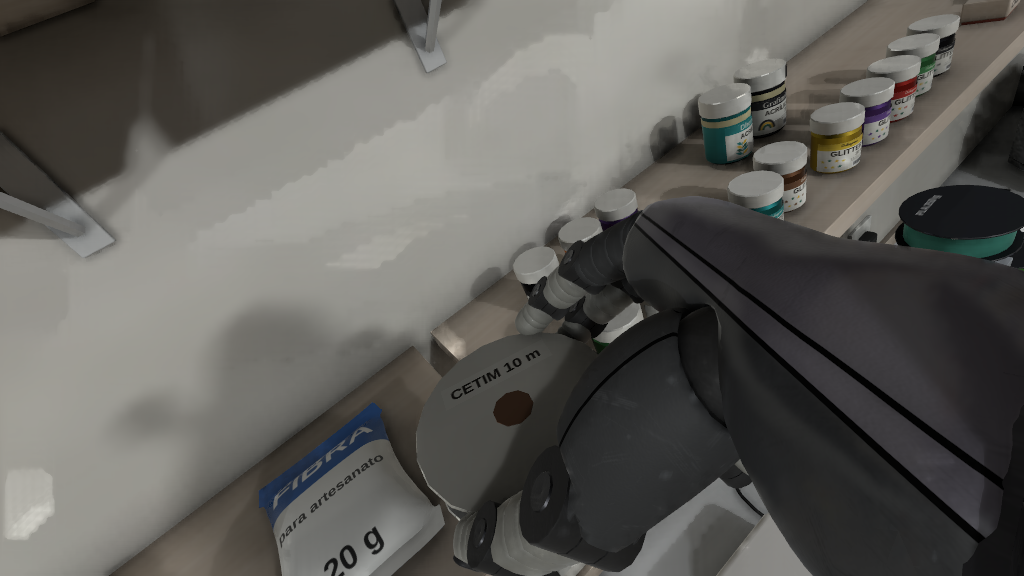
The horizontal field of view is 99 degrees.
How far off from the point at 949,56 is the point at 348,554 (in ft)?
2.22

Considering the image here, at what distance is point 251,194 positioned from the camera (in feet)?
1.02

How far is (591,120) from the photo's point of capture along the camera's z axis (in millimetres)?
457

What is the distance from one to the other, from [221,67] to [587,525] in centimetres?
33.5

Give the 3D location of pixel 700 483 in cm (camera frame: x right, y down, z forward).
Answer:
(3.3, 3.4, 7.6)

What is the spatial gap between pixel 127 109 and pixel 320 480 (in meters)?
0.26

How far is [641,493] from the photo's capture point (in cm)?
7.7

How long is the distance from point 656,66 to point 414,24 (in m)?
0.28

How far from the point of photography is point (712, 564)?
724 millimetres

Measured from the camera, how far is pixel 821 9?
0.62 meters

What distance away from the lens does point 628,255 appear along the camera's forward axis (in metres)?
0.11

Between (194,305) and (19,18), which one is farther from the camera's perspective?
(194,305)

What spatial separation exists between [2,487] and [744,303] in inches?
17.56

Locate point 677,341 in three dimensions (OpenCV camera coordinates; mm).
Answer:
(28, 9, 74)

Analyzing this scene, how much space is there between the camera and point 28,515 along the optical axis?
29.8 cm

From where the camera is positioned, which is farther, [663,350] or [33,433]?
[33,433]

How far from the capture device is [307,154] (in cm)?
32.2

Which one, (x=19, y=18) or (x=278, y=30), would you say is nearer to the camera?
(x=19, y=18)

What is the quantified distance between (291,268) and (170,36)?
16.0 cm

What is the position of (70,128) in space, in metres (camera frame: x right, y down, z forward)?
(-0.253, -0.091, 0.251)

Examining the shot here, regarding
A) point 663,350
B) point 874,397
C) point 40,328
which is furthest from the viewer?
point 40,328

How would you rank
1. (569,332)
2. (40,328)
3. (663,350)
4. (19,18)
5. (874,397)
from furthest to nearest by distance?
(40,328) → (19,18) → (569,332) → (663,350) → (874,397)

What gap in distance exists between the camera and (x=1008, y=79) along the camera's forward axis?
1.21 meters
